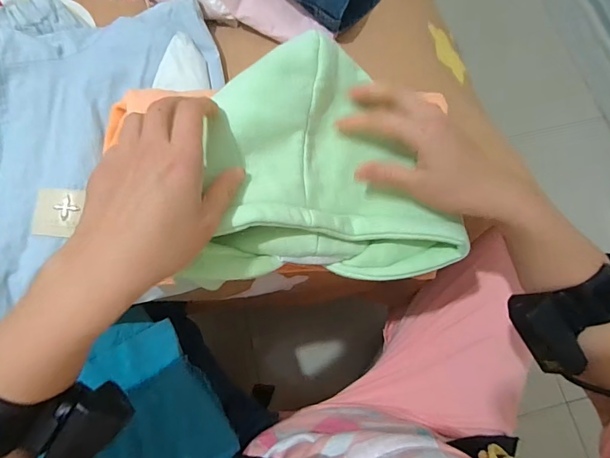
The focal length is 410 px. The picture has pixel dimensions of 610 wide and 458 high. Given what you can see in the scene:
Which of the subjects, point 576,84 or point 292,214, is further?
point 576,84

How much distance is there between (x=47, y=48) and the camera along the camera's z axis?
1.318 ft

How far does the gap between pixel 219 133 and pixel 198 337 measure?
30.8 cm

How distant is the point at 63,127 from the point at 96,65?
0.242ft

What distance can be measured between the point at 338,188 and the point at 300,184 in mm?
39

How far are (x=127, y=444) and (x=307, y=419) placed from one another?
0.189m

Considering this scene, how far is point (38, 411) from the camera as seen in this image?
0.244 metres

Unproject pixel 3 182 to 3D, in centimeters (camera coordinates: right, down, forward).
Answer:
(-28.5, -4.4, 38.3)

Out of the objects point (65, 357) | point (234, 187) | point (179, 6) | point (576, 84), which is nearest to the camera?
point (65, 357)

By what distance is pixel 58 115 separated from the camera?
39.2 centimetres

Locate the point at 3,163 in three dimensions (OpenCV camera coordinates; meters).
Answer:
(-0.289, -0.063, 0.389)

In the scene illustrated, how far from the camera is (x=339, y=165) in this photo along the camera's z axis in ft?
1.211

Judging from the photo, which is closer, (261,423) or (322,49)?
(322,49)

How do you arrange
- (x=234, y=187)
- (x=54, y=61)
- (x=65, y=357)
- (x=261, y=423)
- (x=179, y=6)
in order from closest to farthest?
(x=65, y=357)
(x=234, y=187)
(x=54, y=61)
(x=179, y=6)
(x=261, y=423)

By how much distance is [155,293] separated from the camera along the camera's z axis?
402 millimetres

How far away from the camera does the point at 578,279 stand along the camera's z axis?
0.314 m

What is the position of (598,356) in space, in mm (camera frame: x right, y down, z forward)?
(261, 113, 360)

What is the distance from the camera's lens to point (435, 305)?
51.8 cm

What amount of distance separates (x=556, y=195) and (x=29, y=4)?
129.7 cm

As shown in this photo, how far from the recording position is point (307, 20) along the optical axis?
452 millimetres

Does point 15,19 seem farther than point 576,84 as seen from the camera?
No

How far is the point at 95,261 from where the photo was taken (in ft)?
0.776
